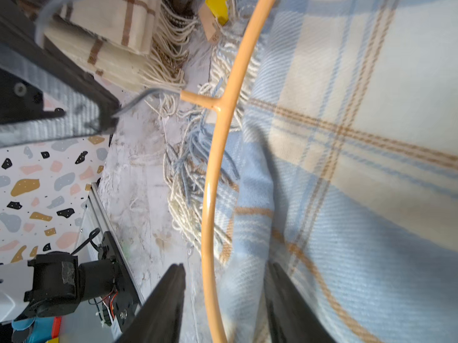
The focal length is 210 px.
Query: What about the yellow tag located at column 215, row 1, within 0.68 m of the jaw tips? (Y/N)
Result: Y
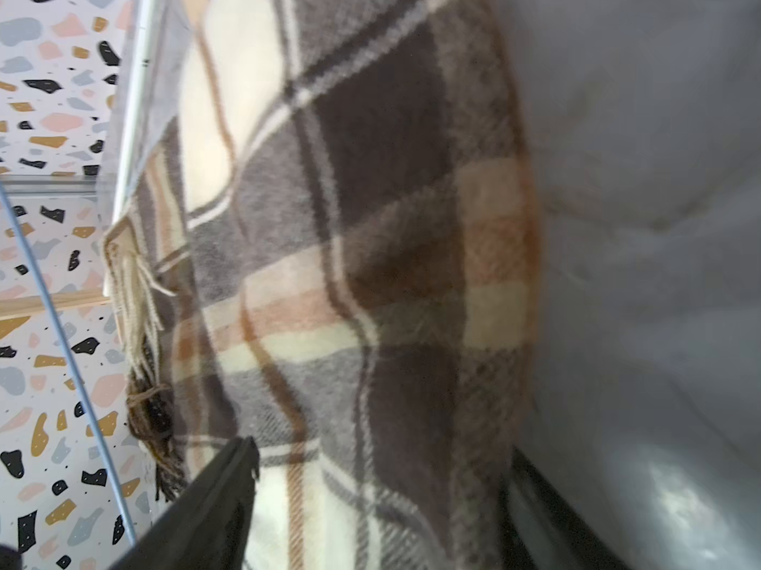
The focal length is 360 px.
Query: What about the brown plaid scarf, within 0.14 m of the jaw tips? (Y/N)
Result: Y
